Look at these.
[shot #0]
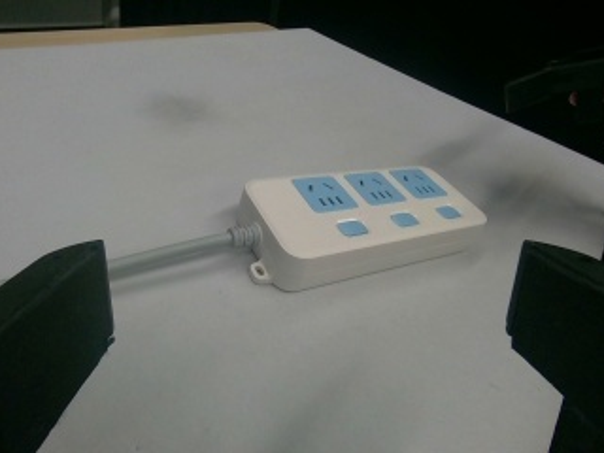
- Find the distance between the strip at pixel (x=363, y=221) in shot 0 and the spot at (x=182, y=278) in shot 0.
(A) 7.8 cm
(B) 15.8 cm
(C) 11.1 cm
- C
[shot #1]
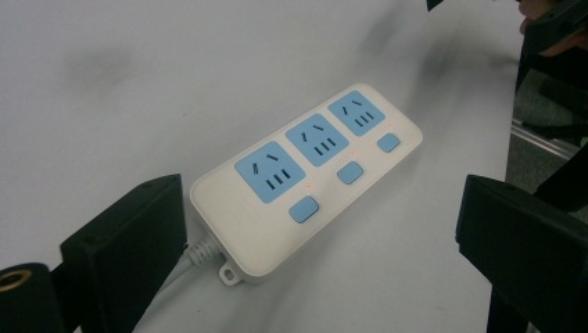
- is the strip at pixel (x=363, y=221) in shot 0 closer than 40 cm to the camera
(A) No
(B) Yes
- B
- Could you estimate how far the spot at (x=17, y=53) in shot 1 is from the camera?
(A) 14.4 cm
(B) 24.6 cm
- B
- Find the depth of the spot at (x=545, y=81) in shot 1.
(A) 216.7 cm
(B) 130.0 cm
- B
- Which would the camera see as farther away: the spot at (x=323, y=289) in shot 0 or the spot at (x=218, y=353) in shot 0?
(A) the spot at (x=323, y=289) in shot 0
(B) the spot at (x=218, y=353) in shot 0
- A
